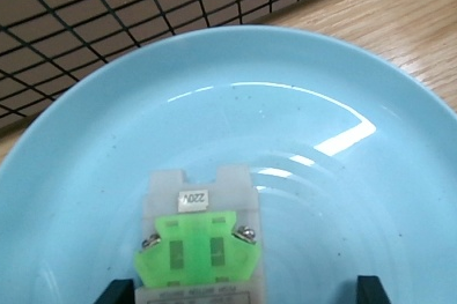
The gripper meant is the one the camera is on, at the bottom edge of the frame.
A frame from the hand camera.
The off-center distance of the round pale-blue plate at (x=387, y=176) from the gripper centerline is 2.0 in to the right.
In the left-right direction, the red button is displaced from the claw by 0.5 in to the left.
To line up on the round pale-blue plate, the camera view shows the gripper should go up.
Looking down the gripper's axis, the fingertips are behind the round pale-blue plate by 0.2 in.
